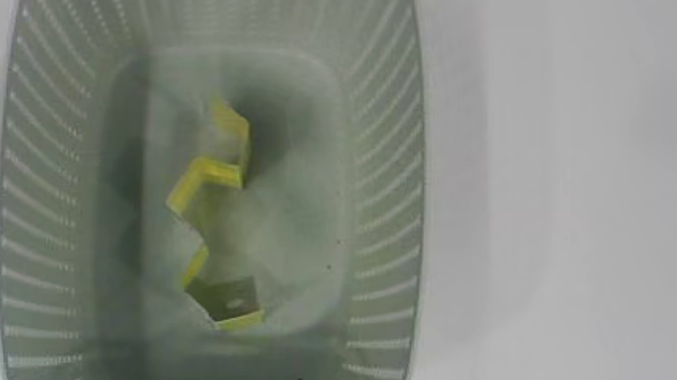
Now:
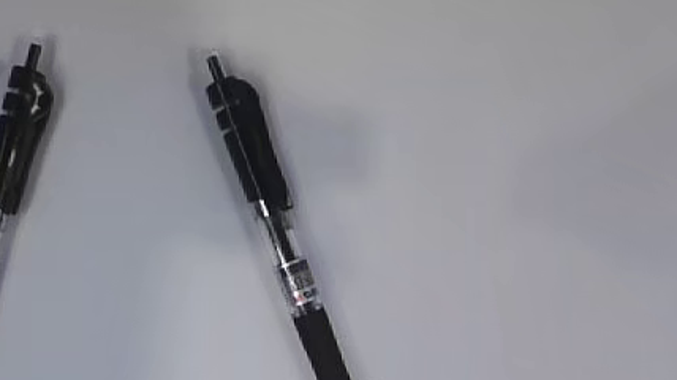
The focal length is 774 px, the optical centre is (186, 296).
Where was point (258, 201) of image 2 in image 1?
out of view
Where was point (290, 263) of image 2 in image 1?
out of view
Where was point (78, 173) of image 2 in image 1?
out of view
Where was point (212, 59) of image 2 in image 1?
out of view
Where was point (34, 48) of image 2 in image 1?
out of view
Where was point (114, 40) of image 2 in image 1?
out of view
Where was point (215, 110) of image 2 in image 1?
out of view
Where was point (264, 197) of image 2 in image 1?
out of view
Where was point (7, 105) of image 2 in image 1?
out of view
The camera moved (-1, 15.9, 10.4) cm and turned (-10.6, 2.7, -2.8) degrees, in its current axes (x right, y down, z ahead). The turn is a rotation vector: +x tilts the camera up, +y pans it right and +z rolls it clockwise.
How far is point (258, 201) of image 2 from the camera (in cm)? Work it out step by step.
Match in image 1: out of view, so can't triangulate
Depth ≈ 26.5 cm
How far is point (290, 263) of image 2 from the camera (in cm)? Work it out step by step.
Match in image 1: out of view, so can't triangulate
Depth ≈ 26.6 cm
